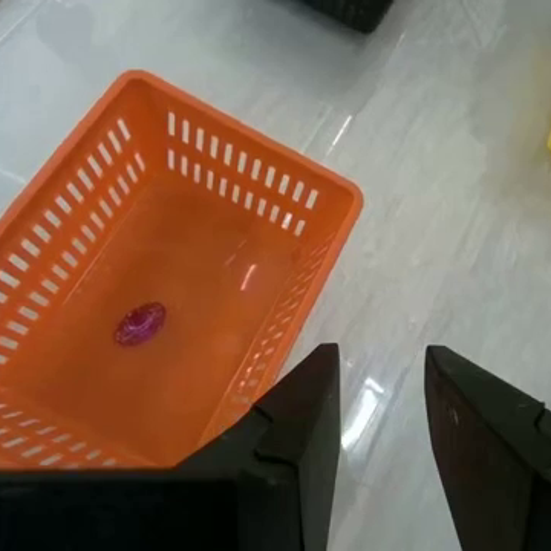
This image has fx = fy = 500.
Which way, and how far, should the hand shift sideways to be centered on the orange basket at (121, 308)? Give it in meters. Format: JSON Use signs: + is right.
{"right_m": -0.11}
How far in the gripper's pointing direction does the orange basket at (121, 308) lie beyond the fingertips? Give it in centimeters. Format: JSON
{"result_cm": 11}
